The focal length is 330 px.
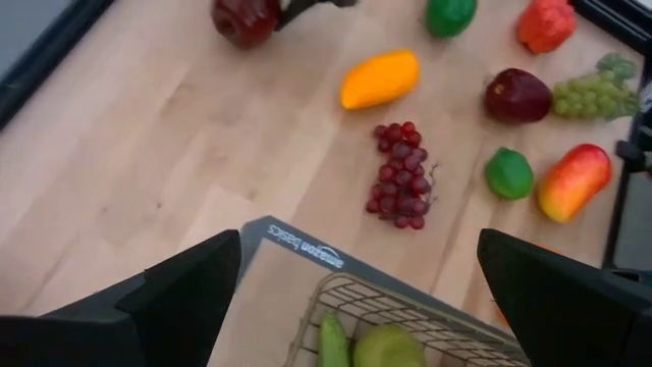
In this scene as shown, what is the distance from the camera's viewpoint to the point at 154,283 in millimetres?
67

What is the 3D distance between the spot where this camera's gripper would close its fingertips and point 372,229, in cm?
29.0

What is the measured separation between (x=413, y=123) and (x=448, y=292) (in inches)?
8.55

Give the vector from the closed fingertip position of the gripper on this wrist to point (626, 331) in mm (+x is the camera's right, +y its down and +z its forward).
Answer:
(43, 7, -51)

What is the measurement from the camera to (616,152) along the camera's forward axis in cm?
50.7

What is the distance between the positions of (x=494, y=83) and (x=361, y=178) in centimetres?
22.8

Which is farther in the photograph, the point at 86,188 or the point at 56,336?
the point at 86,188

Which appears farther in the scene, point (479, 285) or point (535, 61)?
point (535, 61)

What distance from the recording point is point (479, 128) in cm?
45.8

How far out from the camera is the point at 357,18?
1.469 ft

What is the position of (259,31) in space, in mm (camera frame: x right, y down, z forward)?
(-76, -171, 361)

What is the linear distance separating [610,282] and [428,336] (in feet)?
1.180

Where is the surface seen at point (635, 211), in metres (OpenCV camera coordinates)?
(0.458, 0.037, 0.488)

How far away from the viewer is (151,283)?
0.067 m

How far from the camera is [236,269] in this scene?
0.337 feet

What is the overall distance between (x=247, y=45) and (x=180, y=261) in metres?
0.355

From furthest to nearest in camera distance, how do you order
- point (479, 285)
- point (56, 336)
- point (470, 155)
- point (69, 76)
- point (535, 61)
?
point (535, 61), point (470, 155), point (479, 285), point (69, 76), point (56, 336)

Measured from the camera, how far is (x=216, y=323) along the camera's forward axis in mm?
89

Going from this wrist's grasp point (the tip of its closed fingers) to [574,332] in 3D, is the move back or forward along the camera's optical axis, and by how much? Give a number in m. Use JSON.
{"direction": "back", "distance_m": 0.040}

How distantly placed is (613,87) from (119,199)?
2.127 feet

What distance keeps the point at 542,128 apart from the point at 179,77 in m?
0.501

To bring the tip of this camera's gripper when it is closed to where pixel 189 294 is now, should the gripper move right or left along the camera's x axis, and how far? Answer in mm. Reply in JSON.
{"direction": "left", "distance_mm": 42}

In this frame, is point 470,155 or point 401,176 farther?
point 470,155

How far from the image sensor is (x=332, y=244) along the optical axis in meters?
0.381

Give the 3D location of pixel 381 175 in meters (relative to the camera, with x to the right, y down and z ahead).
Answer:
(0.061, -0.013, 0.382)

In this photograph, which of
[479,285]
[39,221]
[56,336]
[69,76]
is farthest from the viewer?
[479,285]

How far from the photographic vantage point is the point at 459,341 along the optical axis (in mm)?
392
